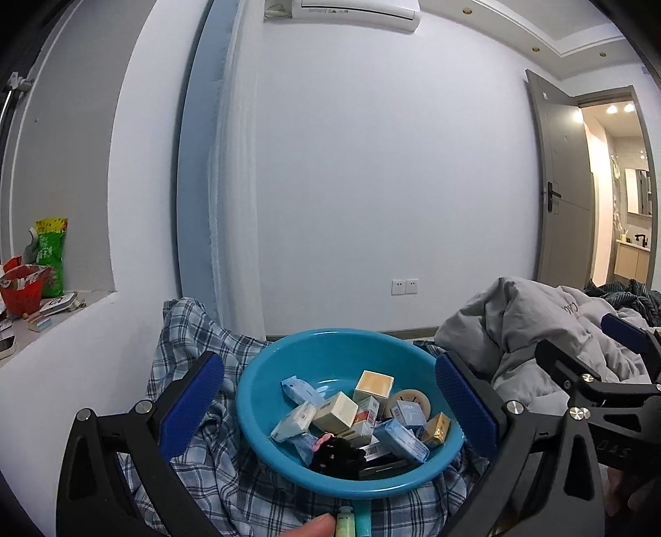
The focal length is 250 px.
1. Which is nearest the camera out of the orange-topped box at (374, 384) and the cream box at (335, 412)?
the cream box
2. Work out how far point (128, 228) is from the camera's viewpoint.
roughly 55.4 centimeters
3. Tell me the distance from the viewpoint to point (288, 441).
roughly 28.9 centimeters
4. Which is the more distant of point (391, 308) and point (324, 194)?
point (391, 308)
